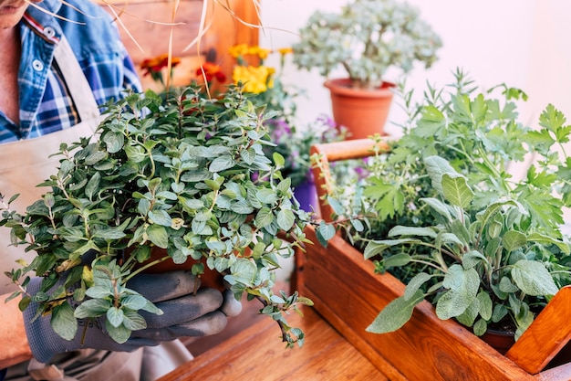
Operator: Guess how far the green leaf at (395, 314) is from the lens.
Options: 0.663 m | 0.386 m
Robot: 0.663 m
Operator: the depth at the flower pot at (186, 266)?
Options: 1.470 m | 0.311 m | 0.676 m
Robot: 0.676 m
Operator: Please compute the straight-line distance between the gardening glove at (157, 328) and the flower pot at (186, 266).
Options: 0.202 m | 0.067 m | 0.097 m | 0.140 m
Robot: 0.067 m
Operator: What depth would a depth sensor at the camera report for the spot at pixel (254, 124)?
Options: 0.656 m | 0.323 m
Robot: 0.656 m
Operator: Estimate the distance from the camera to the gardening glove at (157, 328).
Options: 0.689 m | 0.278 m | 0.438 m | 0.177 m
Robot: 0.689 m
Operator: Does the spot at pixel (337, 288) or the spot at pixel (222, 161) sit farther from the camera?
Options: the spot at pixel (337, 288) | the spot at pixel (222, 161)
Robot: the spot at pixel (337, 288)
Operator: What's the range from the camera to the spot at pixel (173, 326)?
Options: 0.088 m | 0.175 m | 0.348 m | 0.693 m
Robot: 0.693 m
